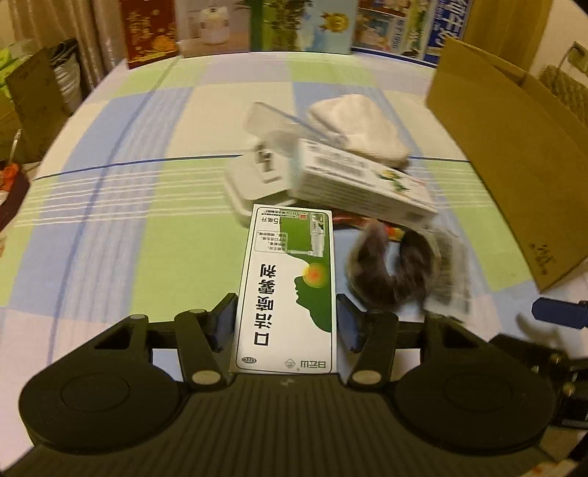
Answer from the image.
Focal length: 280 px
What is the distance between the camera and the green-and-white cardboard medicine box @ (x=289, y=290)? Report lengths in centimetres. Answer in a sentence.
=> In camera coordinates, the green-and-white cardboard medicine box @ (x=289, y=290) has a depth of 13.9 cm.
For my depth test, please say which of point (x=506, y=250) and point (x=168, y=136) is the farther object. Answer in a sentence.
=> Depth comparison of point (x=506, y=250) and point (x=168, y=136): the farther is point (x=168, y=136).
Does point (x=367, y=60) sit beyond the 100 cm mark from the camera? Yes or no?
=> no
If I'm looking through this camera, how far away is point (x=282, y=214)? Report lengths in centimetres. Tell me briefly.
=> The range from the camera to point (x=282, y=214) is 16.6 cm.
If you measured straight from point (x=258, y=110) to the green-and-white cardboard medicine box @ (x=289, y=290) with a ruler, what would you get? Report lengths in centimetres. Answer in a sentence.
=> A straight line from point (x=258, y=110) to the green-and-white cardboard medicine box @ (x=289, y=290) would be 16.9 cm long.
